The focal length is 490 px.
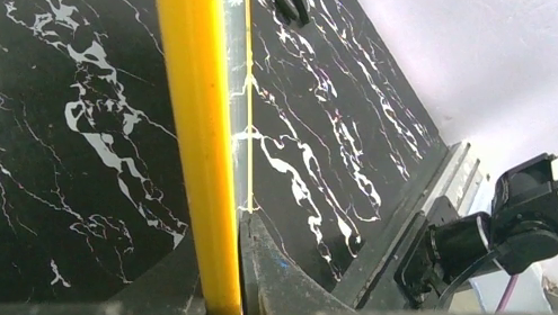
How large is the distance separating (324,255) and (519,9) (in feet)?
1.61

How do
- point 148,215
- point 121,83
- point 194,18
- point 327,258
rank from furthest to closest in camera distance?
point 327,258 > point 121,83 > point 148,215 > point 194,18

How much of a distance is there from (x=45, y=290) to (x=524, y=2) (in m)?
0.69

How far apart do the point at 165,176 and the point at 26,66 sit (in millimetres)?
107

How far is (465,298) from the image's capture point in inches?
22.19

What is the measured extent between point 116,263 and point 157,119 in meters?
0.11

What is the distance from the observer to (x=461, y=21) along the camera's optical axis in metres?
0.73

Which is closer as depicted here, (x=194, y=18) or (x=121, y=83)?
(x=194, y=18)

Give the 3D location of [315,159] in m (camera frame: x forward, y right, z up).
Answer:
(0.459, 0.032, -0.002)

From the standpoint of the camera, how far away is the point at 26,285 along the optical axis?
0.733 ft

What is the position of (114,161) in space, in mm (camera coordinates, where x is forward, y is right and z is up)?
(292, -101, -2)

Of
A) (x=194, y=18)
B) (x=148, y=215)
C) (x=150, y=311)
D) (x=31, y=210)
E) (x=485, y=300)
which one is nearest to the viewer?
(x=194, y=18)

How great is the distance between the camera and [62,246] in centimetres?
24.4

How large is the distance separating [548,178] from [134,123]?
370mm

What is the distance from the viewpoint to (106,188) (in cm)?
28.0

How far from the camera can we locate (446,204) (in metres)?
0.63

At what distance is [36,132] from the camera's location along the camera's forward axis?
26.1cm

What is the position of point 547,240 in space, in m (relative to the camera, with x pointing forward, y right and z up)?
(0.450, 0.236, -0.074)

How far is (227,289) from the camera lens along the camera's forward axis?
8.3 cm

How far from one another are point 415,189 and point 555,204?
0.17 meters

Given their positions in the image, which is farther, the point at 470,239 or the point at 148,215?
the point at 470,239

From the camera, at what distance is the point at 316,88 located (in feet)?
1.71

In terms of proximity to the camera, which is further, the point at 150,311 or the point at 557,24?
the point at 557,24
